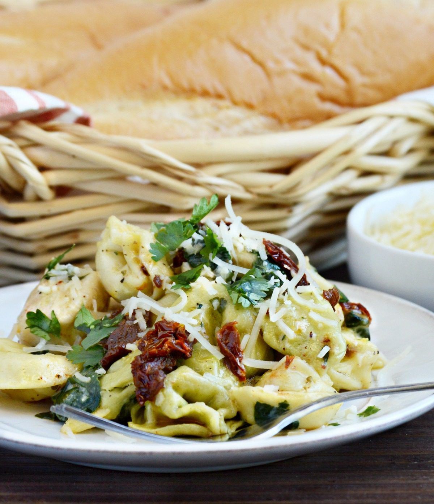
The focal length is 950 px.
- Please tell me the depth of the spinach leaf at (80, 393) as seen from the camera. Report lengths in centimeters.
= 31
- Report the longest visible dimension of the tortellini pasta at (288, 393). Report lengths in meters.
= 0.03
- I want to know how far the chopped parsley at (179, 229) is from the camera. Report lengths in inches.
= 13
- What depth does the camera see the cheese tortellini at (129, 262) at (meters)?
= 0.34
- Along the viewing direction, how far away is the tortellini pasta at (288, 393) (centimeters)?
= 29
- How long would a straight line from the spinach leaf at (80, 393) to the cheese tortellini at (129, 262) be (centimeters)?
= 5
